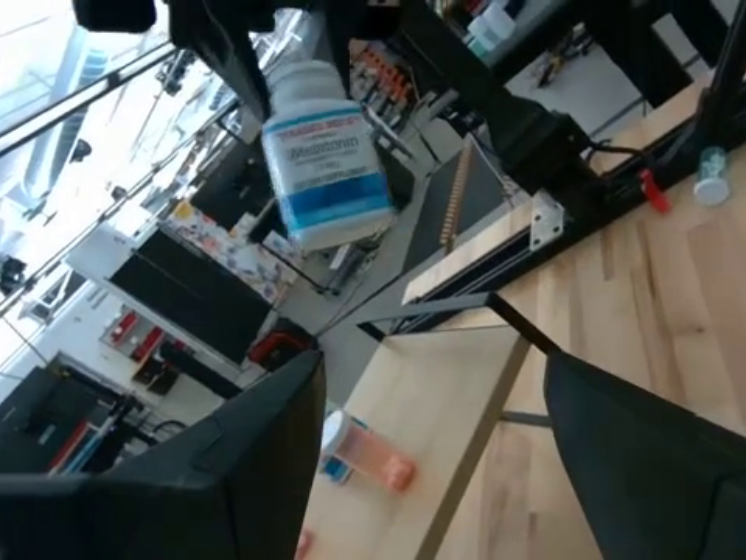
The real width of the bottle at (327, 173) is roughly 0.053 meters.
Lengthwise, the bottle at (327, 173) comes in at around 0.101 meters.
